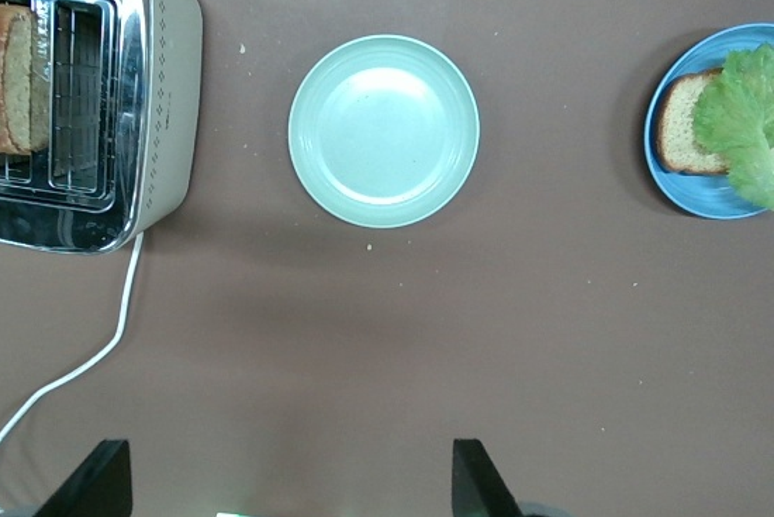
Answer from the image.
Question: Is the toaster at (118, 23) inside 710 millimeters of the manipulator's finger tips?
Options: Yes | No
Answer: Yes

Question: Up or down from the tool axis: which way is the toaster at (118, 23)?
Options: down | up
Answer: up

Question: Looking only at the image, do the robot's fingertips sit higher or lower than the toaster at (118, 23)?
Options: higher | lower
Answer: lower

